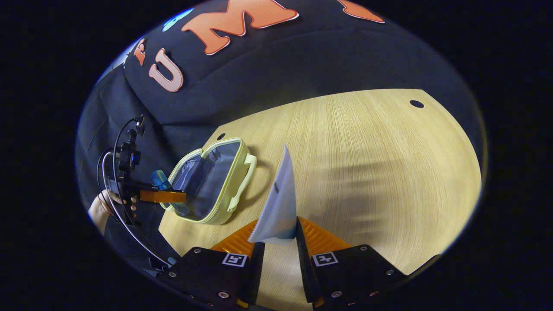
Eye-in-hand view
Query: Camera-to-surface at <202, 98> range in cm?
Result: 53.5
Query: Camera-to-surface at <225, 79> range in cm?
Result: 44.1
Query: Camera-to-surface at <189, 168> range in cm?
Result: 53.1
